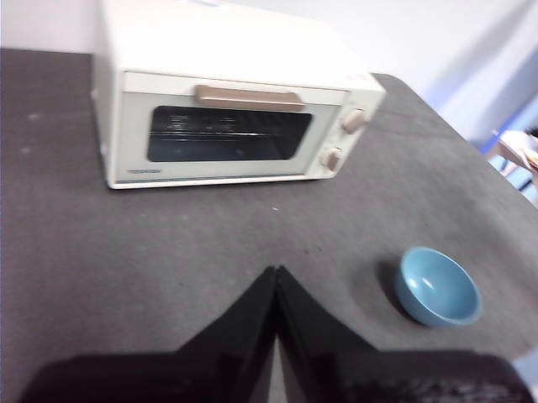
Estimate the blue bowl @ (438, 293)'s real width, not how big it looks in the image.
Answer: Approximately 12.0 cm.
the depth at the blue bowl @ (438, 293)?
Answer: Approximately 58.3 cm.
